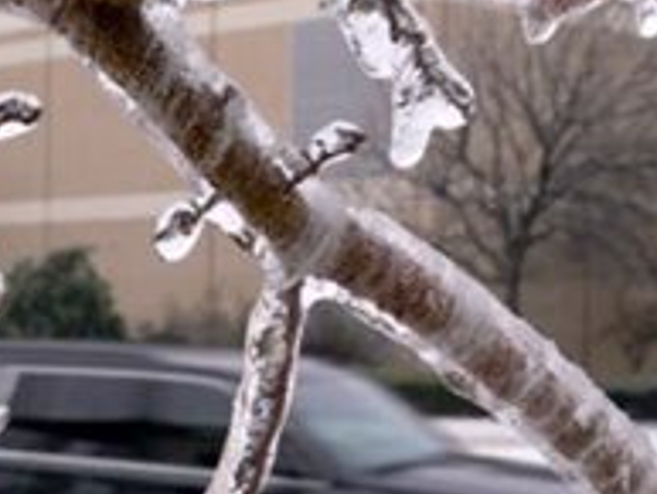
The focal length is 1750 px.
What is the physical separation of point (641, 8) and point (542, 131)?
24.8 meters

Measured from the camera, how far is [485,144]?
27.7 meters

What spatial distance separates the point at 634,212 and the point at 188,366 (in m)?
21.8

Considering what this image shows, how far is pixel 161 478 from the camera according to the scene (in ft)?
25.8

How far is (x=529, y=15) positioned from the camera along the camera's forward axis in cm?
171

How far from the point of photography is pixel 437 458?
813 cm

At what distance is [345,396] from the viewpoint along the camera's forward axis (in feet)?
26.9

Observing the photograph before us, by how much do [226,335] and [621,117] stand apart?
702cm

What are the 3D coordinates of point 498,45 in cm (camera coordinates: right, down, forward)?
(251, -301, 2718)

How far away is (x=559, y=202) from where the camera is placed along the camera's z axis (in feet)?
91.3

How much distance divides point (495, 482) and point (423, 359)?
6766 millimetres

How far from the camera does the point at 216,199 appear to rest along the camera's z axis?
1105mm

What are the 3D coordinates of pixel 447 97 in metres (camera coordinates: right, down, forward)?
(0.09, -0.12, 1.42)

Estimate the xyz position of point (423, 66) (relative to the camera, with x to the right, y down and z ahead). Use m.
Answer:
(0.08, -0.15, 1.45)

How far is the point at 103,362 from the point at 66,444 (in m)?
0.43

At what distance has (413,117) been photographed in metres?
1.47

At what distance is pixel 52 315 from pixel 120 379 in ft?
74.3

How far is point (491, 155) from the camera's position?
27.1m
